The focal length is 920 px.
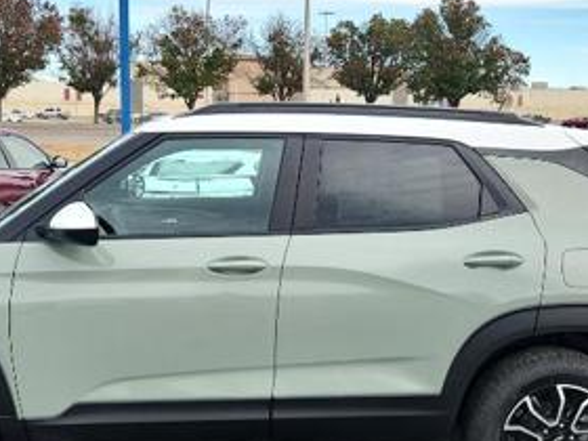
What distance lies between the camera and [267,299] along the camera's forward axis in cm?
360

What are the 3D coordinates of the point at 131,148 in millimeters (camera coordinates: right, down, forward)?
(-672, -297, 3787)

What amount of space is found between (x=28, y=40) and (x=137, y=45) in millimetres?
6079

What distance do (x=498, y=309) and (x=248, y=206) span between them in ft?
3.57

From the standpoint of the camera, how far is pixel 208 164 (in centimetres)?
383

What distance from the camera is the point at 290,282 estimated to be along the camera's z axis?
361cm

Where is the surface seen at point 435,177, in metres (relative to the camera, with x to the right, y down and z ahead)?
(0.59, -0.18, 3.85)

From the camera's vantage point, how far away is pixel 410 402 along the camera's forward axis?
371cm

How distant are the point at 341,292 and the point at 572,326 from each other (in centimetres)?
95

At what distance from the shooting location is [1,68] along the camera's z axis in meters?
46.8

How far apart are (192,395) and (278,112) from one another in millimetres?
1275

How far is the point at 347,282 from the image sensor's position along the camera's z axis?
3.63 m

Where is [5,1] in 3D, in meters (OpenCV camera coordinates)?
(-14.79, -11.20, 47.18)

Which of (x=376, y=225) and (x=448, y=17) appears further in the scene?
(x=448, y=17)

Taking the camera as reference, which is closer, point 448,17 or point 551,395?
point 551,395

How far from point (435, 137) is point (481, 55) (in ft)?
162

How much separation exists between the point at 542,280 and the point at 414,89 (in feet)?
157

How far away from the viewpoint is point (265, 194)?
12.3 ft

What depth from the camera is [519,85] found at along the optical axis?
187 ft

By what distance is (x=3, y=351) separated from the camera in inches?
140
